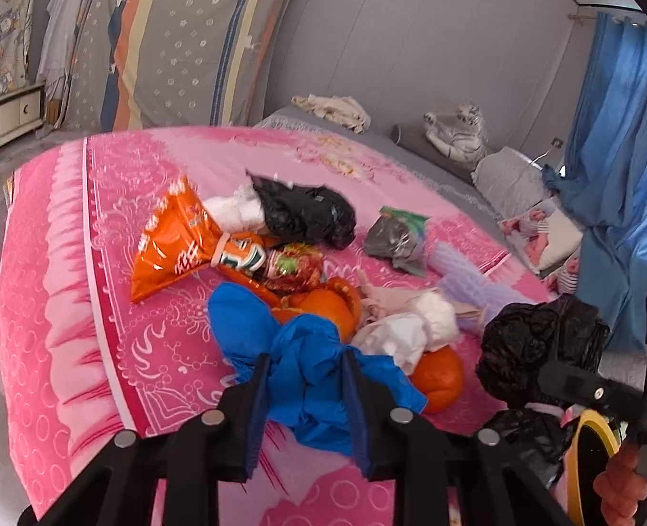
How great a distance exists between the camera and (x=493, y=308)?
0.839 ft

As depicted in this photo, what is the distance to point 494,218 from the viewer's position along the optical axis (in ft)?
4.828

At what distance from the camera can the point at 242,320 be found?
0.125m

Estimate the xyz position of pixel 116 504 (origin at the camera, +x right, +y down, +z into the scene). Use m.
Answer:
(-0.044, 0.051, 0.034)

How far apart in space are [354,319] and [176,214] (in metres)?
0.125

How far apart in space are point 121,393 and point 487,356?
213 millimetres

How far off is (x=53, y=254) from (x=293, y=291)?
19.3 cm

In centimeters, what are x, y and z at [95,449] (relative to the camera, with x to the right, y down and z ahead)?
(-10.7, 8.5, 8.5)

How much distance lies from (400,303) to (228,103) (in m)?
1.881

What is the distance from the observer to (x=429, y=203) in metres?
0.538

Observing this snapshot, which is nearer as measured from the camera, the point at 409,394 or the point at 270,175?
the point at 409,394

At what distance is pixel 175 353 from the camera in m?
0.145

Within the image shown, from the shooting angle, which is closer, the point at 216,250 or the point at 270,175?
the point at 216,250

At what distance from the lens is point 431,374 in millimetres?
171

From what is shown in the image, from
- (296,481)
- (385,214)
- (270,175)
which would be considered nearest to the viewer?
(296,481)

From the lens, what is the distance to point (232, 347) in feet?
0.394

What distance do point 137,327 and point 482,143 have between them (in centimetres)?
254.1

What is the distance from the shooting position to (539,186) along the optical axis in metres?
1.483

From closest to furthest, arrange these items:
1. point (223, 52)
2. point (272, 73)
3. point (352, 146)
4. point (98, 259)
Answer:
1. point (98, 259)
2. point (352, 146)
3. point (223, 52)
4. point (272, 73)

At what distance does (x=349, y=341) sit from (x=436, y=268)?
21.0 centimetres

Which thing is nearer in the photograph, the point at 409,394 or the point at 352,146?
the point at 409,394

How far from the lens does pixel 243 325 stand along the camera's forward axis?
0.124 metres

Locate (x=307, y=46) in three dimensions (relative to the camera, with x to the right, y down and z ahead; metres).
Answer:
(-0.090, -1.682, 1.809)
